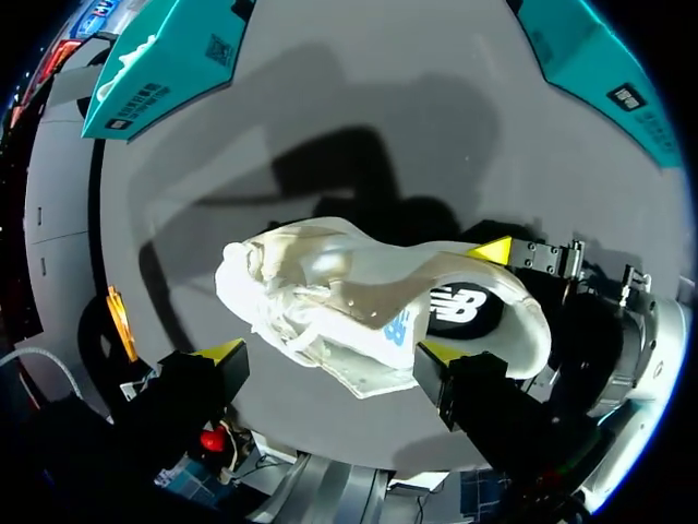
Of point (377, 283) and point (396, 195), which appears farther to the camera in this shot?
point (396, 195)

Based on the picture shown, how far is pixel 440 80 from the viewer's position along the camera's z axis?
0.525 feet

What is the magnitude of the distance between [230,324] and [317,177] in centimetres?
23.2

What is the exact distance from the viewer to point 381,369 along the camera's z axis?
130 mm

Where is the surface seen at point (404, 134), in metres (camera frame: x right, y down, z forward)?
(0.059, -0.116, 0.185)

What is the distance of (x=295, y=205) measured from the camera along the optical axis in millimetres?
230

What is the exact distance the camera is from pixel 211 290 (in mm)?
291

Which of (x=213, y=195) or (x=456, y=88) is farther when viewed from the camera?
(x=213, y=195)

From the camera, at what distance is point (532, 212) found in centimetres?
16.2

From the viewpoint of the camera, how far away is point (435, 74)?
0.160 metres

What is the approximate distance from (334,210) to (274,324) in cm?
12.1

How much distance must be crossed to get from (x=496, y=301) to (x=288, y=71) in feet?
1.046

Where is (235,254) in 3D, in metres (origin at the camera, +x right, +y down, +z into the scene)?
(-0.088, -0.004, 0.180)

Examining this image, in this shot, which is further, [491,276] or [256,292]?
[256,292]

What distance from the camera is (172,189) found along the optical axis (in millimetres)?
281

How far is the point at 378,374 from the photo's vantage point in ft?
0.418

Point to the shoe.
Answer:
(349, 296)

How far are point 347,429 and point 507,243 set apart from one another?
0.323 metres
